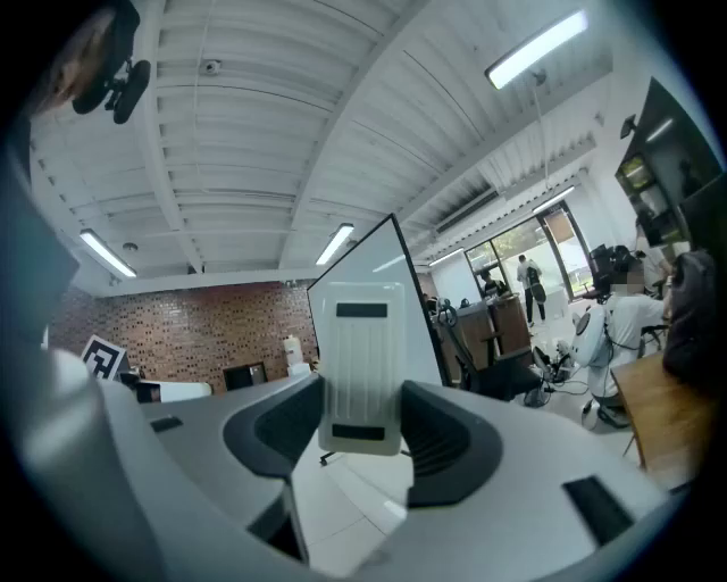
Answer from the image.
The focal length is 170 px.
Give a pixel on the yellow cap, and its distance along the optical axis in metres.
No yellow cap visible
